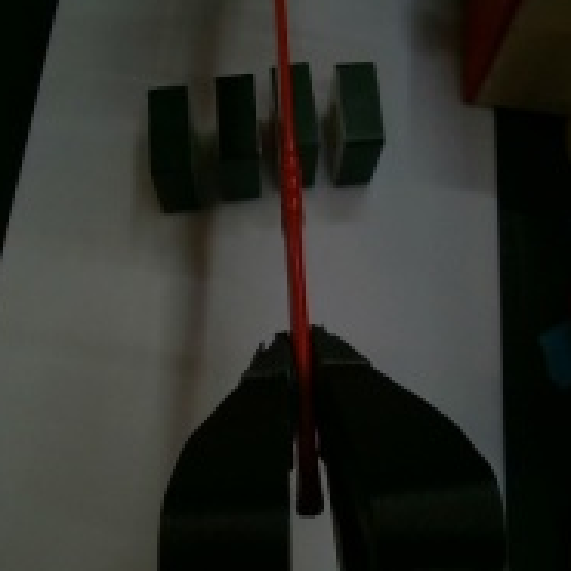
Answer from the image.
the surface at (436, 16) depth estimate:
32 cm.
the surface at (532, 375) distance to camera:
26 cm.
estimated 3D distance, the surface at (436, 16) to the surface at (538, 54):
8 cm.
the surface at (421, 20) observed depth:
32 cm.
depth to the surface at (486, 412):
26 cm.
the surface at (291, 362) vs the surface at (538, 54) farther:
The surface at (538, 54).
the surface at (486, 412) to the surface at (396, 155) straight line:
12 cm.
sensor-to-surface at (396, 155) distance:
29 cm.
